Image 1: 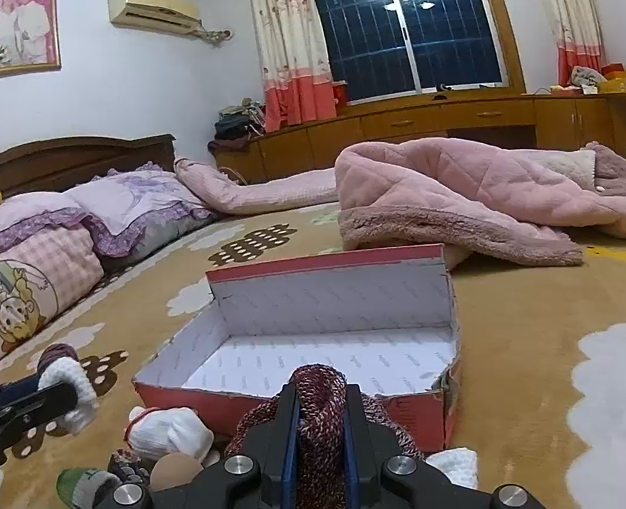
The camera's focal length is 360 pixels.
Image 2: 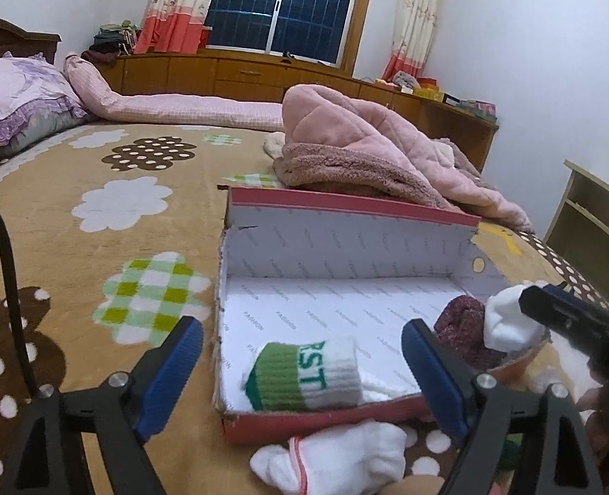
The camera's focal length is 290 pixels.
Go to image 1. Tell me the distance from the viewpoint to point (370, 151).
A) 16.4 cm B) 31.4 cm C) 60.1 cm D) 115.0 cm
C) 60.1 cm

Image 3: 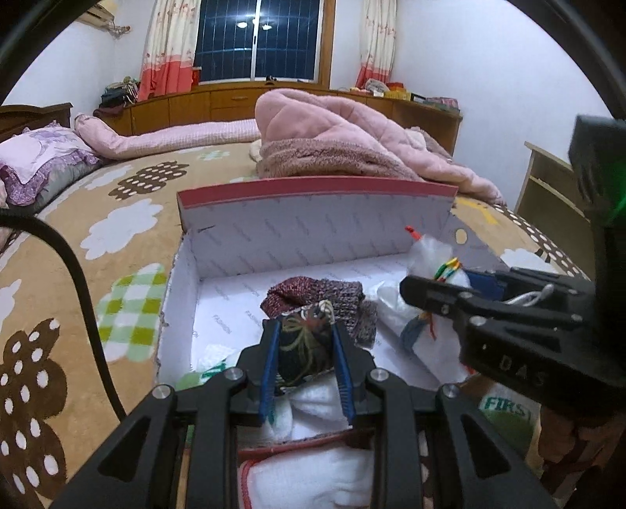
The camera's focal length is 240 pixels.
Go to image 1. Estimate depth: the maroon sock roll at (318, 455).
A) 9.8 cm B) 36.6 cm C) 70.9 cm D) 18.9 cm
A) 9.8 cm

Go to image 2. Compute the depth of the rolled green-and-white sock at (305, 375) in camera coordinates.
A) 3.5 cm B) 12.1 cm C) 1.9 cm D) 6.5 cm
B) 12.1 cm

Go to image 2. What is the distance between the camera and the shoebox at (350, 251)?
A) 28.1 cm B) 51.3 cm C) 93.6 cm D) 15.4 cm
A) 28.1 cm

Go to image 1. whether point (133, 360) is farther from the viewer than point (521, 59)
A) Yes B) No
B) No

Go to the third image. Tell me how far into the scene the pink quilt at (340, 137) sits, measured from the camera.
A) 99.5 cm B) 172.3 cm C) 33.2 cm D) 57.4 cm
C) 33.2 cm

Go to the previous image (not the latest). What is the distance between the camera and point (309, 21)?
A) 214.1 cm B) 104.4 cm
A) 214.1 cm

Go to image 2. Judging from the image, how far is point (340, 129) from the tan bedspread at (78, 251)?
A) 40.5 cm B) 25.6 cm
A) 40.5 cm

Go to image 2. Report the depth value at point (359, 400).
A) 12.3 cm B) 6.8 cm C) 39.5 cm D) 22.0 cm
A) 12.3 cm

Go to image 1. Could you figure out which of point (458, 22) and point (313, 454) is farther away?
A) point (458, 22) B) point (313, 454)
A) point (458, 22)

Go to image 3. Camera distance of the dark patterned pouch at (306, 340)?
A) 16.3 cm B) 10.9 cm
B) 10.9 cm

